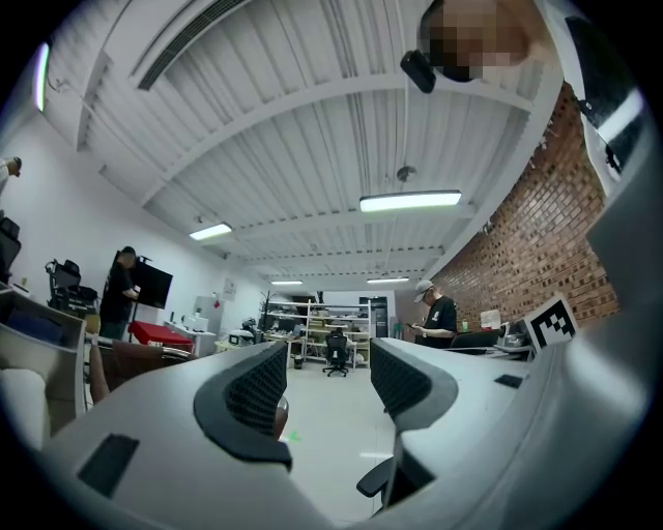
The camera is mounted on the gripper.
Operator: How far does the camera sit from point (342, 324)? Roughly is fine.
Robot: Around 498 cm.
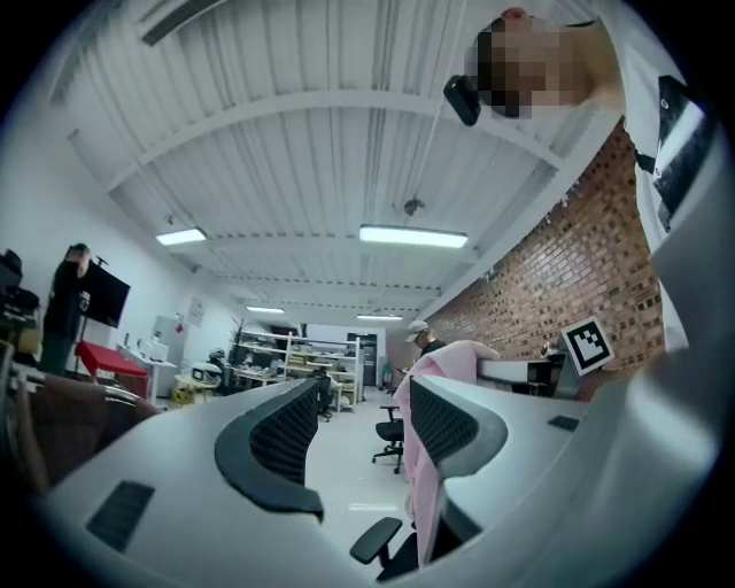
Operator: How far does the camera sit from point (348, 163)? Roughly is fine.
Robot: Around 146 cm.
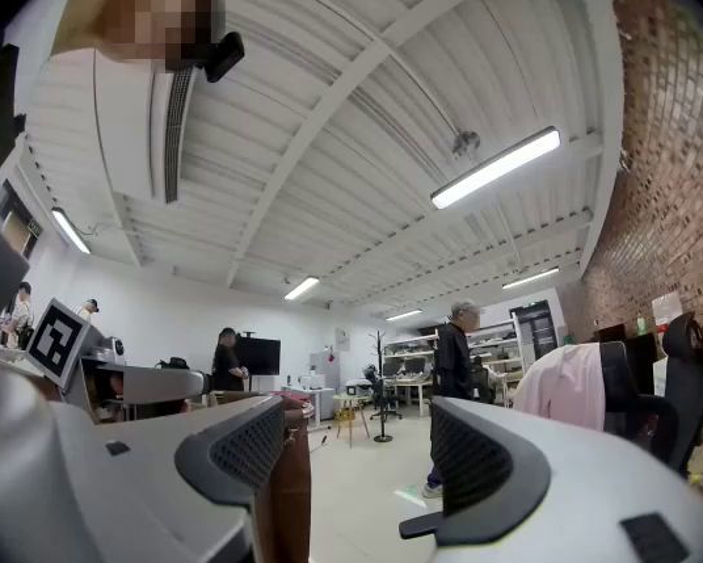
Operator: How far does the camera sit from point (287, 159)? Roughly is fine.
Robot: Around 155 cm.
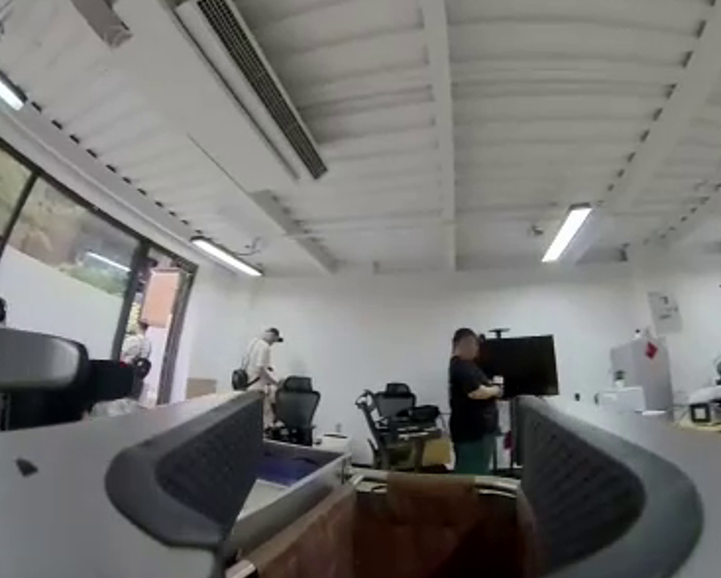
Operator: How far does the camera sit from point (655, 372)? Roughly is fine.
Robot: Around 251 cm.
